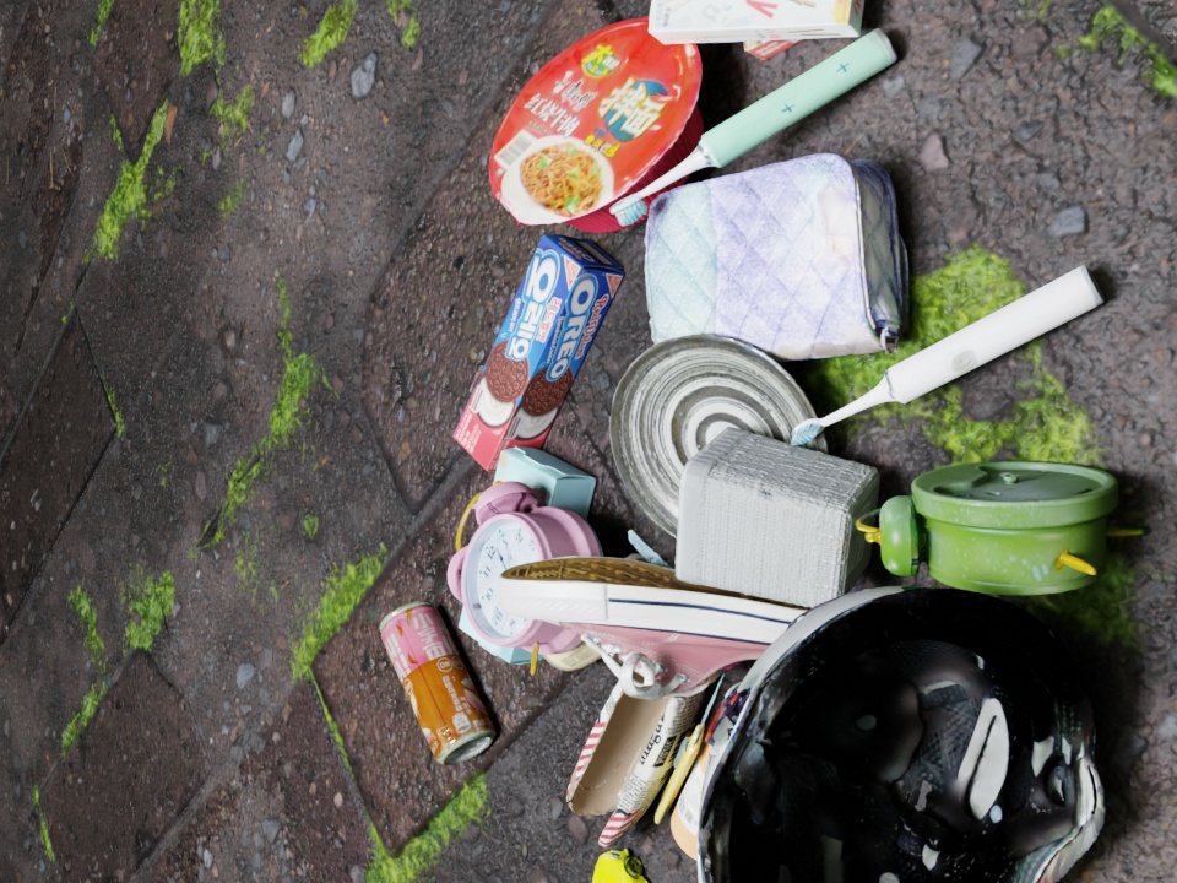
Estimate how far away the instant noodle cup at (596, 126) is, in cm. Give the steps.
Edge pixels: (611, 24), (611, 232)
Real size ≈ 16.1 cm
Apparent size = 232 - 24 = 208 px
Focal length ≈ 1130 px
Distance = focal length · real size / apparent size = 1130 · 16.1 / 208 = 87.5 cm
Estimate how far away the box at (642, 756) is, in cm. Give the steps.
Edge pixels: (678, 696), (601, 847)
Real size ≈ 13.1 cm
Apparent size = √((678 - 601)² + (847 - 696)²) = 169 px
Distance = focal length · real size / apparent size = 1130 · 13.1 / 169 = 87.6 cm
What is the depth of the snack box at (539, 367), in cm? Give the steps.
Edge pixels: (591, 240), (483, 470)
Real size ≈ 21.8 cm
Apparent size = √((591 - 483)² + (470 - 240)²) = 254 px
Distance = focal length · real size / apparent size = 1130 · 21.8 / 254 = 97.0 cm
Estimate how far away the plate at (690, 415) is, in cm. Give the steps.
Edge pixels: (625, 495), (780, 363)
Real size ≈ 14.9 cm
Apparent size = √((780 - 625)² + (495 - 363)²) = 204 px
Distance = focal length · real size / apparent size = 1130 · 14.9 / 204 = 82.5 cm
